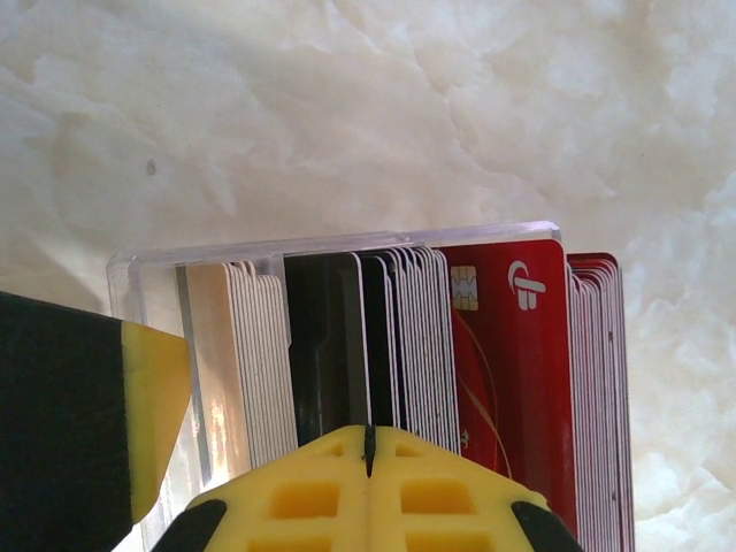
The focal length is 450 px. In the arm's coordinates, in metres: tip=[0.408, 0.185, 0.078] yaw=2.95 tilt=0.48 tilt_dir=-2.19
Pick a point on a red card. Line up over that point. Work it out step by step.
Red card: pixel (518, 368)
Where the gripper would land: (328, 376)
Offset right in the picture ~ 0.029 m
Offset up in the picture ~ 0.017 m
Picture right, in the arm's axes = (cos(yaw), sin(yaw)) = (cos(2.95), sin(2.95)) = (-0.982, 0.190)
Picture up, in the arm's axes = (-sin(yaw), cos(yaw)) = (-0.190, -0.982)
Move = offset right * picture right + offset up * picture up = 0.029 * (-0.982, 0.190) + 0.017 * (-0.190, -0.982) = (-0.032, -0.011) m
Target = tip + move = (0.408, 0.185) + (-0.032, -0.011) = (0.376, 0.174) m
Distance to move = sqrt((-0.032)**2 + (-0.011)**2) = 0.034 m
Lined up before the move (within 0.02 m)? 0.034 >= 0.02, so no
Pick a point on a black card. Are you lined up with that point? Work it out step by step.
Black card: pixel (323, 334)
Where the gripper would land: (328, 376)
Offset right in the picture ~ -0.009 m
Offset up in the picture ~ 0.024 m
Picture right, in the arm's axes = (cos(yaw), sin(yaw)) = (cos(2.95), sin(2.95)) = (-0.982, 0.190)
Picture up, in the arm's axes = (-sin(yaw), cos(yaw)) = (-0.190, -0.982)
Move = offset right * picture right + offset up * picture up = -0.009 * (-0.982, 0.190) + 0.024 * (-0.190, -0.982) = (0.004, -0.025) m
Target = tip + move = (0.408, 0.185) + (0.004, -0.025) = (0.412, 0.160) m
Distance to move = sqrt(0.004**2 + (-0.025)**2) = 0.025 m
Lined up (within 0.02 m)? 0.025 >= 0.02, so no
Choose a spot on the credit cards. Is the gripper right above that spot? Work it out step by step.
Credit cards: pixel (403, 346)
Where the gripper would land: (328, 376)
Offset right in the picture ~ 0.007 m
Offset up in the picture ~ 0.022 m
Picture right, in the arm's axes = (cos(yaw), sin(yaw)) = (cos(2.95), sin(2.95)) = (-0.982, 0.190)
Picture up, in the arm's axes = (-sin(yaw), cos(yaw)) = (-0.190, -0.982)
Move = offset right * picture right + offset up * picture up = 0.007 * (-0.982, 0.190) + 0.022 * (-0.190, -0.982) = (-0.011, -0.020) m
Target = tip + move = (0.408, 0.185) + (-0.011, -0.020) = (0.397, 0.165) m
Distance to move = sqrt((-0.011)**2 + (-0.020)**2) = 0.023 m
Lined up (within 0.02 m)? 0.023 >= 0.02, so no
